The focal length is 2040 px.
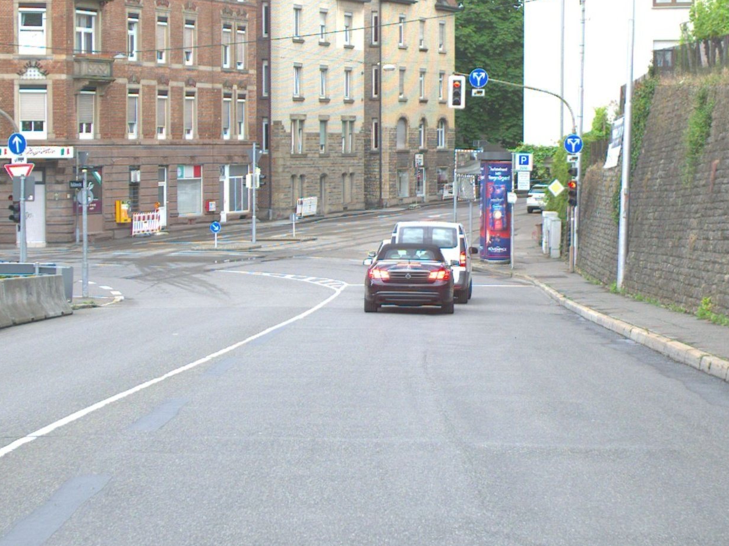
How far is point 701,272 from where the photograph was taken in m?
38.0

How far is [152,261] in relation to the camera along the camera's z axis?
226 feet

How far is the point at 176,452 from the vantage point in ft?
46.2

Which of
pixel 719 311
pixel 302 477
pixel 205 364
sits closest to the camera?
pixel 302 477

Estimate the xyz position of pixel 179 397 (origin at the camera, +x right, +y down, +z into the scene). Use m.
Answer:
(-1.65, 1.11, 18.16)

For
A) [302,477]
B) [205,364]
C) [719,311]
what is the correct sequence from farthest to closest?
[719,311] > [205,364] > [302,477]

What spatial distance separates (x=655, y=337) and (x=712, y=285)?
5.38 meters

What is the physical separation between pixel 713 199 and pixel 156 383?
808 inches

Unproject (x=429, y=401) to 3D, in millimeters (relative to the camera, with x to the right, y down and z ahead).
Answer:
(588, 1146, 18281)

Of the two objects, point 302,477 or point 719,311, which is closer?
point 302,477

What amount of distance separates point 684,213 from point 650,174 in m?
9.97

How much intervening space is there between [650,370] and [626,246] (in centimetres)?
3267

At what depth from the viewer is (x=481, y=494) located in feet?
39.4

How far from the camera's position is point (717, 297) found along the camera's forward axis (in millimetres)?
35182

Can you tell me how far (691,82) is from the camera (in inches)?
1863

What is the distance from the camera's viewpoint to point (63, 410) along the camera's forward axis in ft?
55.6

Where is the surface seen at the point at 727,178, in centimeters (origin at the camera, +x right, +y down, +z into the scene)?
(654, -168, 3686)

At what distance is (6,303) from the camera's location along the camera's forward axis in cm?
3404

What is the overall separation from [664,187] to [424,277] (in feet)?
35.7

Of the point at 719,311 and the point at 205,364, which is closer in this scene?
the point at 205,364

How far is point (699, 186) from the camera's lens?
41.2 metres

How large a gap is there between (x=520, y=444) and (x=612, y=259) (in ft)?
146
